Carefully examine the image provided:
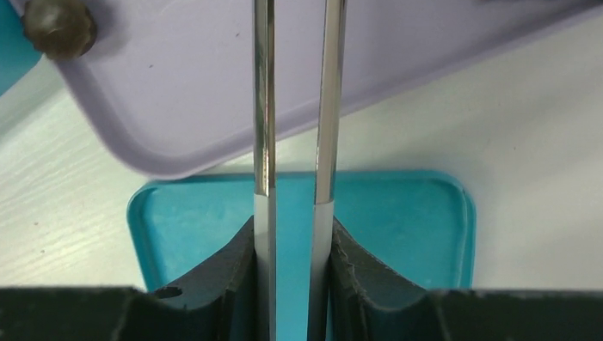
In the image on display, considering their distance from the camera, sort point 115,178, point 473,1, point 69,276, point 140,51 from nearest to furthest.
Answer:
point 473,1 < point 140,51 < point 115,178 < point 69,276

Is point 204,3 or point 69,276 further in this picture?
point 69,276

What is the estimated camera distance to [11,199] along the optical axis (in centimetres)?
22.0

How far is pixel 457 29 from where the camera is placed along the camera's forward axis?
161 millimetres

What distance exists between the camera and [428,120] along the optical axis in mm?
179

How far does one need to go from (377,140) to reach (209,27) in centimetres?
9.5

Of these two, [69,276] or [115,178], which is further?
[69,276]

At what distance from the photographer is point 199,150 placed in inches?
7.65

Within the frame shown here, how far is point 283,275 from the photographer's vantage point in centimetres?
21.9

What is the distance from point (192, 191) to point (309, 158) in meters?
0.067

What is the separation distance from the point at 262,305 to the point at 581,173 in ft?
0.556

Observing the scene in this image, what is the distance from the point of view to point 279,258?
0.214 meters

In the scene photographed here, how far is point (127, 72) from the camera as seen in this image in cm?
18.2

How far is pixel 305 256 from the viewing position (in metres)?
0.213

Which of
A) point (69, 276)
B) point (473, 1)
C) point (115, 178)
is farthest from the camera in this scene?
point (69, 276)

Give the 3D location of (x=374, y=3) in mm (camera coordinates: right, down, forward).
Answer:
(31, -71, 160)

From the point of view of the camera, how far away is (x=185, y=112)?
18.7cm

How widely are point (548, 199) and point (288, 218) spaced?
13.4 cm

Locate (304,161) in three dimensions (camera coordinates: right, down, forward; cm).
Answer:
(0.1, -0.4, 19.3)

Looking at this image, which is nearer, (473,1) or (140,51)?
(473,1)

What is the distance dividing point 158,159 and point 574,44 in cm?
20.2

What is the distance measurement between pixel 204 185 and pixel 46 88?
9.6 centimetres

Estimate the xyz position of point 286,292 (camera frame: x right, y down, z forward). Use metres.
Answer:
(-0.009, 0.074, 0.224)
